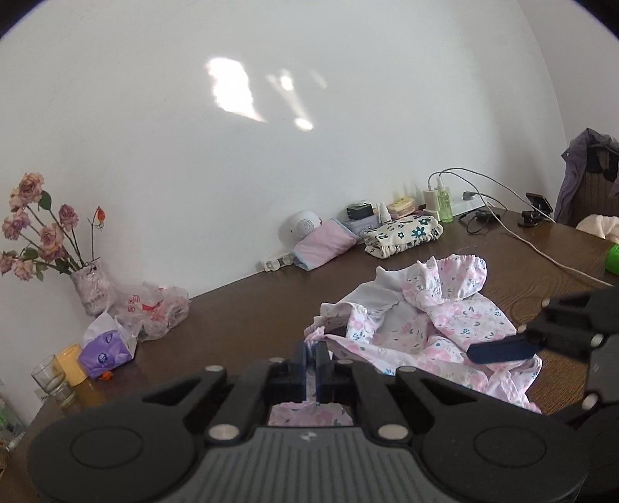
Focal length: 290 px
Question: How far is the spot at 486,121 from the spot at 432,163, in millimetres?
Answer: 306

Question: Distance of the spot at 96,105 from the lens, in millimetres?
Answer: 583

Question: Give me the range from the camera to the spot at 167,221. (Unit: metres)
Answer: 0.765

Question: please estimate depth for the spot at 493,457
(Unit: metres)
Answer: 0.044

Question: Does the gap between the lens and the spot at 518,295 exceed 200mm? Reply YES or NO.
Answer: YES

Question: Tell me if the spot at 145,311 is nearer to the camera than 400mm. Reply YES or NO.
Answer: NO

